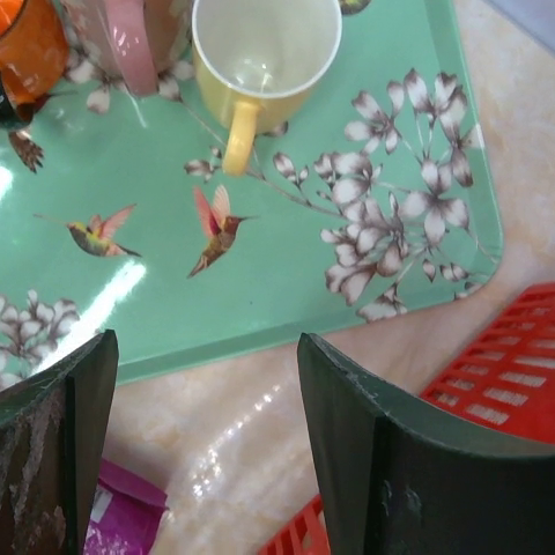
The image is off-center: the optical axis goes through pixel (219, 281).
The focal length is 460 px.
how far away is the purple packet from the gripper's fingertips in x, y and z? use inches and camera axes x forward, y right, z down, measuring from the fingertips. -> (5.6, -2.2, 5.0)
How far is the black handle from the closed-fingertip point along each camera axis (x forward, y right, z down)? Report x, y, z in inches, measured from the fingertips. -> (4.8, -4.8, -4.7)
To reach the floral mug, what x, y, z offset in inches should be added to the fingertip position? Axes are the camera's: x forward, y right, z down. -> (3.1, -1.6, -5.6)
